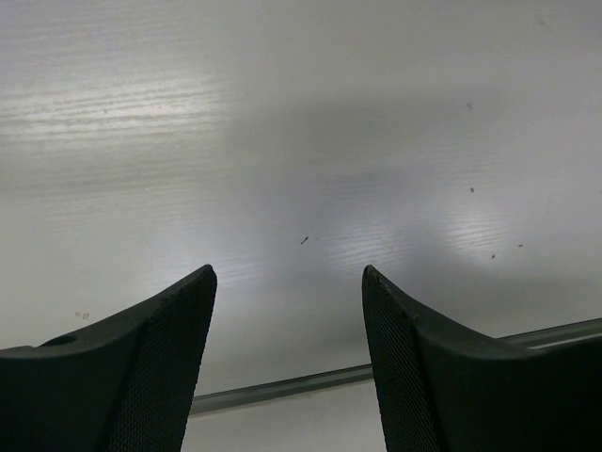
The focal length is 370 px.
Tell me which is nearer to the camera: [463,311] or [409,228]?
[409,228]

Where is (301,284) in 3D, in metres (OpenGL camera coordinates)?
(0.000, -0.041, -0.272)

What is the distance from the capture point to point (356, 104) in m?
0.243

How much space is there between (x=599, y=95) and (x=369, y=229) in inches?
7.75

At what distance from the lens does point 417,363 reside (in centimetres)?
7.9

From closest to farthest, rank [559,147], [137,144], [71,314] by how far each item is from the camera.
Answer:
[137,144] → [71,314] → [559,147]

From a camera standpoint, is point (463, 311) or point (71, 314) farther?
point (463, 311)

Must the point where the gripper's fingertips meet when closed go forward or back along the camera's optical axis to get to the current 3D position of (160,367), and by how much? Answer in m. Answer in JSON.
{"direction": "back", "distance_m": 0.056}

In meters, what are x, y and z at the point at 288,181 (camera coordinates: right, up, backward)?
(-0.009, 0.032, -0.250)

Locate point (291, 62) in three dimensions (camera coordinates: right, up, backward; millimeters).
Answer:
(-6, 104, -230)

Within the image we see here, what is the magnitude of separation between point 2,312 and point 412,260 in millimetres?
287

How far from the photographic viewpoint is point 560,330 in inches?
12.77

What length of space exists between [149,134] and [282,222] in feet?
0.335

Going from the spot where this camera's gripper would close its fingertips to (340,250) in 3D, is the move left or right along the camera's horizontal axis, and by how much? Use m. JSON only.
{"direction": "right", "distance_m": 0.035}

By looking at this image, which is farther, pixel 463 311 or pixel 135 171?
pixel 463 311

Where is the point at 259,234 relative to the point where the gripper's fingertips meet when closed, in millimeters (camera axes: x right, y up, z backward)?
(-23, 14, -107)

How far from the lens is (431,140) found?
0.258 meters

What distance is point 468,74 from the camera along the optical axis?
25.0cm

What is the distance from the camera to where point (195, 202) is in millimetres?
243

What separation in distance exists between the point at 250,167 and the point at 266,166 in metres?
0.011

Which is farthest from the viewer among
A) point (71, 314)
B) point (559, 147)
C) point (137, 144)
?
point (559, 147)

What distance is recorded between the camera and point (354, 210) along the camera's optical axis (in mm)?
263

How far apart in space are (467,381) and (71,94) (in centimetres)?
24.9

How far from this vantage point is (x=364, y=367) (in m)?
0.301

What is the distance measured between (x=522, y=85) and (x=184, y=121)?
0.233 meters

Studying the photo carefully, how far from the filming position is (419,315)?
9.3cm

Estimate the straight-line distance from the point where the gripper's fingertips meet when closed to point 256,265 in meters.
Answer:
0.115
